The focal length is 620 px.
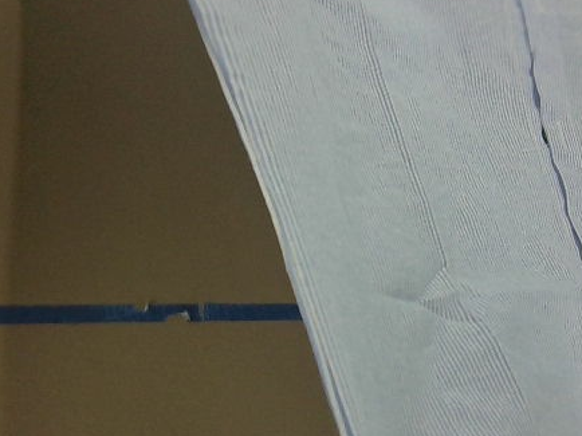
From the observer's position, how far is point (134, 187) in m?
0.354

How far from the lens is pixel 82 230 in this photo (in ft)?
1.140

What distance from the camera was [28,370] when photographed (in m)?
0.329

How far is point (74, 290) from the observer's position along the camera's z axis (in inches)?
13.57

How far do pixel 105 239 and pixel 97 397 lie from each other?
84 millimetres

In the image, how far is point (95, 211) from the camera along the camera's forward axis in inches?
13.74

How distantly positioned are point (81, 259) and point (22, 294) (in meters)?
0.034

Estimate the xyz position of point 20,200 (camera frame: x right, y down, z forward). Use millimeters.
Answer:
(-141, -9, 340)

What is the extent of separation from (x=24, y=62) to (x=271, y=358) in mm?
208

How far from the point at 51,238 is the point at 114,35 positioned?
0.378 ft

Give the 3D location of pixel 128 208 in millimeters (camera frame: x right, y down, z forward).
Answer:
(-89, -5, 353)

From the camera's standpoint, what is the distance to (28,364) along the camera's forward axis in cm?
33.0

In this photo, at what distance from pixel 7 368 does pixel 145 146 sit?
0.442 feet

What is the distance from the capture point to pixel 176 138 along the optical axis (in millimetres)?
358

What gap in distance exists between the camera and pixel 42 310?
337mm

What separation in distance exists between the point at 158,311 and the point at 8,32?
6.55 inches

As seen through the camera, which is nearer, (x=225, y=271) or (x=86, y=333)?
(x=86, y=333)

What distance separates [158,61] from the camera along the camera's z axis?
35.7cm

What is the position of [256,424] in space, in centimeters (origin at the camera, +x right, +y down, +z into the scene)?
(-1.9, 11.6, 35.2)

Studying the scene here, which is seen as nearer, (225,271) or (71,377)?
(71,377)
